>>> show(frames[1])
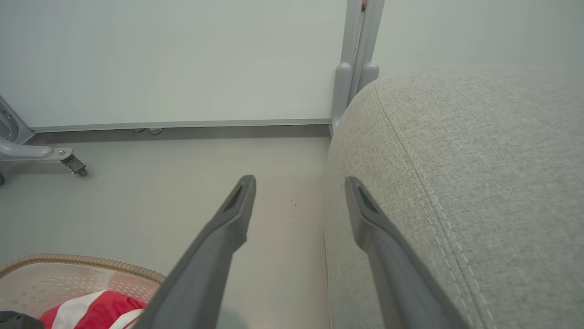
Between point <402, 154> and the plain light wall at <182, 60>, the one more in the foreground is point <402, 154>.
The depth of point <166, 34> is 490 mm.
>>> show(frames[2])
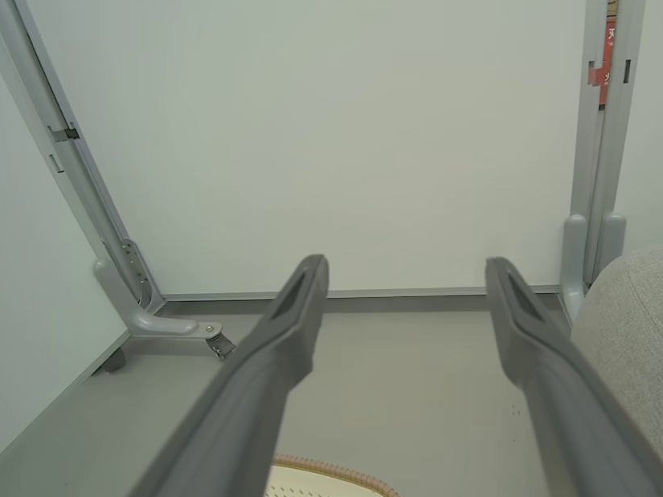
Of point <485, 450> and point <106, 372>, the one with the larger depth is point <106, 372>.
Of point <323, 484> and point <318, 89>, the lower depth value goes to point <323, 484>.
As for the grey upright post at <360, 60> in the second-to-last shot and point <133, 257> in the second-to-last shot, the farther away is the grey upright post at <360, 60> in the second-to-last shot.
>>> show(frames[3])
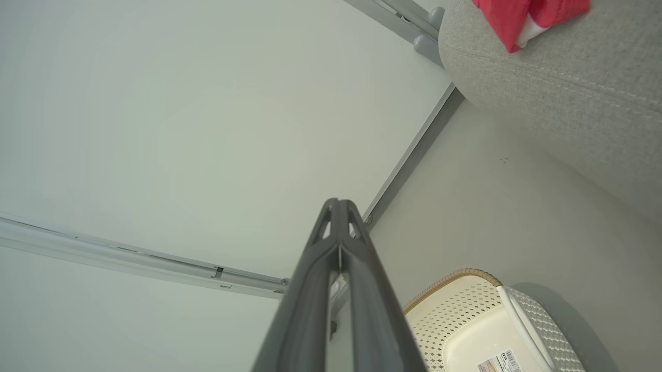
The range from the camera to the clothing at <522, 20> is 185 mm.
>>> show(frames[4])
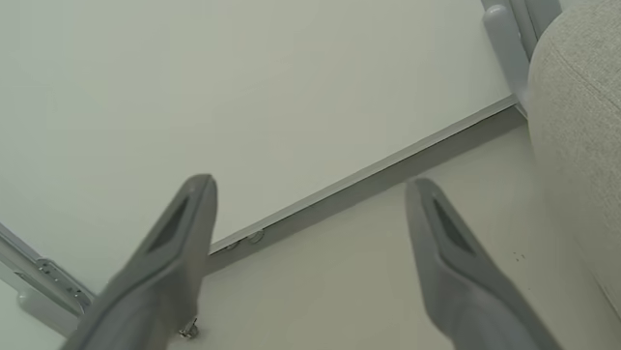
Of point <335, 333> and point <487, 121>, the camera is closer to point <335, 333>.
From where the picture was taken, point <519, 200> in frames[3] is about 505 mm away.
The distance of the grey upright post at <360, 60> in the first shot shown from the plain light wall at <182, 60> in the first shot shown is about 430 mm.
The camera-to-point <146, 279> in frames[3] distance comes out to 740 mm.
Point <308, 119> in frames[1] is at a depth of 654 mm.
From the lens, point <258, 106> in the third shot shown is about 677 mm away.
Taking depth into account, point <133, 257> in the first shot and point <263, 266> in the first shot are 268 mm apart.
